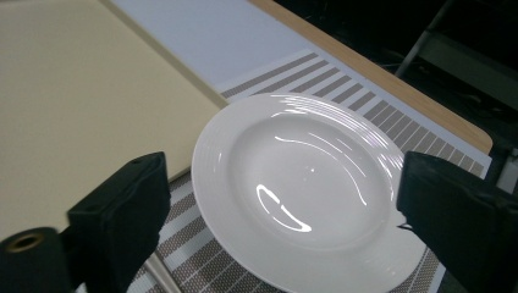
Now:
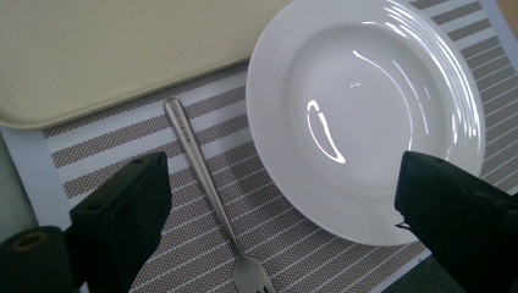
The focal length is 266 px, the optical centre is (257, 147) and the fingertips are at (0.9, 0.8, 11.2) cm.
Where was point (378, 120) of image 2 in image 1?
[323, 183]
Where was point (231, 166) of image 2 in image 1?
[199, 270]
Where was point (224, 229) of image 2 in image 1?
out of view
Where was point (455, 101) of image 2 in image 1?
[374, 148]
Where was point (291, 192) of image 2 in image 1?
[269, 275]
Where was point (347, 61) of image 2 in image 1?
[276, 146]
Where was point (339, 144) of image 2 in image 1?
[299, 216]
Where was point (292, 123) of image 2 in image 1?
[247, 210]
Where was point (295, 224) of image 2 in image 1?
out of view
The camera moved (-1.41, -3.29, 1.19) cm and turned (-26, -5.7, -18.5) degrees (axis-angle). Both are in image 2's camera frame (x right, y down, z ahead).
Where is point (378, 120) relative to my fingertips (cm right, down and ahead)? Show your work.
In image 1: (323, 183)
Lens distortion: small
Corrected for the turn = (323, 183) rotated by (26, 5.7, 18.5) degrees = (358, 86)
Disparity in y = 86 - 120 = -34 px
Pixels from centre = 86 - 147 = -61 px
Depth = (focal length * move down - pixels from centre * move ahead) / disparity = (266 * (-3.29) - (-61) * 1.19) / (-34) = (-875.14 - (-72.59)) / (-34) = -802.55 / (-34) = 23.6 cm
Right of the camera = (x - centre x) * depth / focal length = (378 - 257) * 23.6 / 266 = 10.7 cm
Down from the camera = (y - centre y) * depth / focal length = (120 - 147) * 23.6 / 266 = -2.4 cm
From the fingertips = (right, down, depth) - fingertips = (10.7, -2.4, 23.6) - (0.9, 0.8, 11.2) = (9.8, -3.2, 12.4) cm
Is that point where the fingertips would close? no
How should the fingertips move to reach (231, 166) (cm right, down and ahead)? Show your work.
In image 1: (199, 270)
Lens distortion: small
Corrected for the turn = (199, 270) rotated by (26, 5.7, 18.5) degrees = (216, 125)
Disparity in y = 125 - 166 = -41 px
Pixels from centre = 125 - 147 = -22 px
Depth = (focal length * move down - pixels from centre * move ahead) / disparity = (266 * (-3.29) - (-22) * 1.19) / (-41) = (-875.14 - (-26.18)) / (-41) = -848.96 / (-41) = 20.7 cm
Right of the camera = (x - centre x) * depth / focal length = (231 - 257) * 20.7 / 266 = -2.0 cm
Down from the camera = (y - centre y) * depth / focal length = (166 - 147) * 20.7 / 266 = 1.5 cm
From the fingertips = (right, down, depth) - fingertips = (-2.0, 1.5, 20.7) - (0.9, 0.8, 11.2) = (-2.9, 0.7, 9.5) cm
Is that point where the fingertips would close? no
